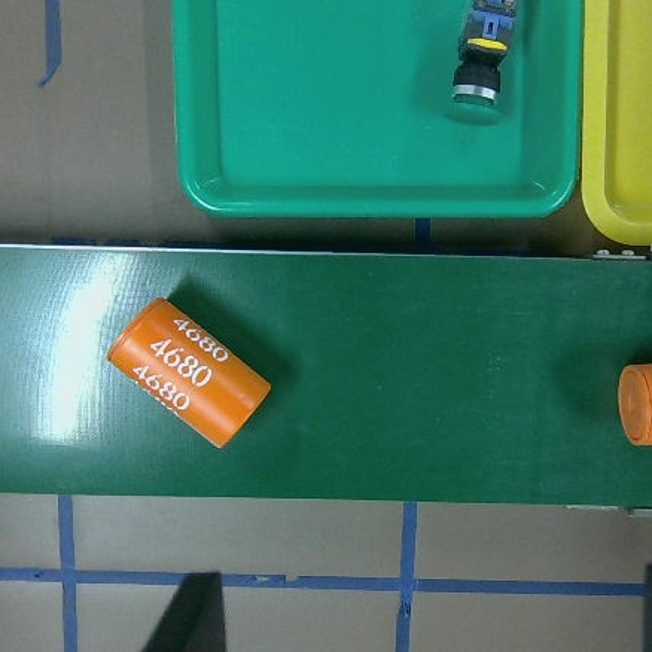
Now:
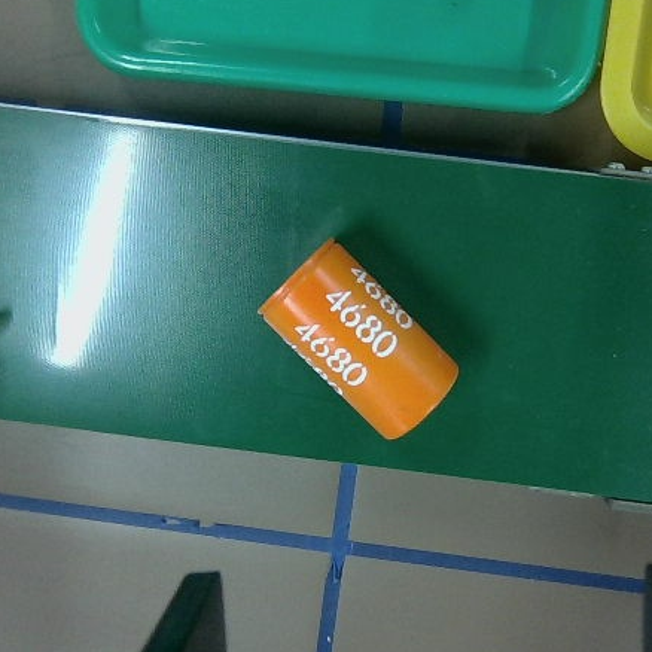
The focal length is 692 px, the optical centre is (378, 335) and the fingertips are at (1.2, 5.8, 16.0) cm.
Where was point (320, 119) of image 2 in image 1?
[365, 236]
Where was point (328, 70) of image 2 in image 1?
[373, 201]
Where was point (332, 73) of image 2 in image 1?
[377, 203]
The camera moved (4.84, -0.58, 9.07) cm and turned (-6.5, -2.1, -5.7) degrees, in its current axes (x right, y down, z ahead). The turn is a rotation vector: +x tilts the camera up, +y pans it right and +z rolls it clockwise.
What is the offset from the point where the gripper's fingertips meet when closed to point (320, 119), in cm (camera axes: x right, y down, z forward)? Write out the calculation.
In image 1: (365, 236)
Lens distortion: small
Corrected for the turn = (365, 236) rotated by (6.5, 2.1, 5.7) degrees = (404, 155)
Parallax in x = 404 - 320 = 84 px
Pixels from centre = 404 - 378 = 26 px
Depth = (focal length · move right - pixels from centre · move ahead) / parallax = (692 · 4.84 - 26 · 9.07) / 84 = (3349.28 - 235.82) / 84 = 3113.46 / 84 = 37.1 cm
Right of the camera = (x - centre x) · depth / focal length = (320 - 378) · 37.1 / 692 = -3.1 cm
Down from the camera = (y - centre y) · depth / focal length = (119 - 335) · 37.1 / 692 = -11.6 cm
Offset = (right, down, depth) - fingertips = (-3.1, -11.6, 37.1) - (1.2, 5.8, 16.0) = (-4.3, -17.4, 21.1) cm
If I closed now, would that point be between the fingertips? no
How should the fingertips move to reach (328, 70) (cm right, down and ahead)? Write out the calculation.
In image 1: (373, 201)
Lens distortion: small
Corrected for the turn = (373, 201) rotated by (6.5, 2.1, 5.7) degrees = (416, 119)
Parallax in x = 416 - 328 = 88 px
Pixels from centre = 416 - 378 = 38 px
Depth = (focal length · move right - pixels from centre · move ahead) / parallax = (692 · 4.84 - 38 · 9.07) / 88 = (3349.28 - 344.66) / 88 = 3004.62 / 88 = 34.1 cm
Right of the camera = (x - centre x) · depth / focal length = (328 - 378) · 34.1 / 692 = -2.5 cm
Down from the camera = (y - centre y) · depth / focal length = (70 - 335) · 34.1 / 692 = -13.1 cm
Offset = (right, down, depth) - fingertips = (-2.5, -13.1, 34.1) - (1.2, 5.8, 16.0) = (-3.7, -18.9, 18.1) cm
If I closed now, would that point be between the fingertips? no
